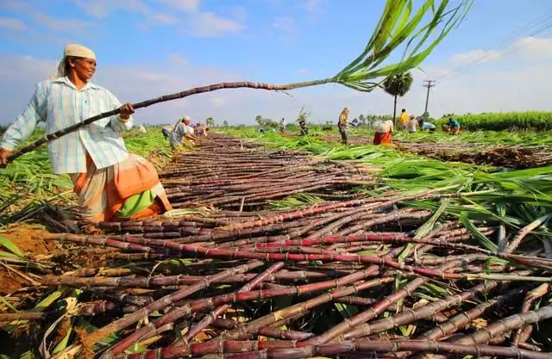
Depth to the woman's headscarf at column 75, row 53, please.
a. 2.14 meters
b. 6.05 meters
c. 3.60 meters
a.
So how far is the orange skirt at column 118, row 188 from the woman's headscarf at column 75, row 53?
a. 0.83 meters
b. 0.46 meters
a.
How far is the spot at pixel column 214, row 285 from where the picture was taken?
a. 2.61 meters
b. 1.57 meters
b.
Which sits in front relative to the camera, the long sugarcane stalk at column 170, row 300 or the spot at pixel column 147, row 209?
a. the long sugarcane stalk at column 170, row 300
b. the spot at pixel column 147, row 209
a.
